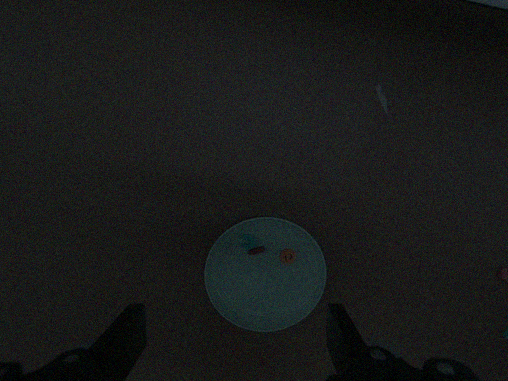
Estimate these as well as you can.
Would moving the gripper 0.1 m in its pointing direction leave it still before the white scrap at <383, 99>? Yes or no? yes
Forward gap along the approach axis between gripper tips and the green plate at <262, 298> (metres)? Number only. 0.35
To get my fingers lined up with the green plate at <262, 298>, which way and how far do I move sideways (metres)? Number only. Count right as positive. 0.02
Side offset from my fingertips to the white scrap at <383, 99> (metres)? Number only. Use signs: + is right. 0.21
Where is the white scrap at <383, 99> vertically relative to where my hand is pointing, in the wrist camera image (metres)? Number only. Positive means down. -0.18
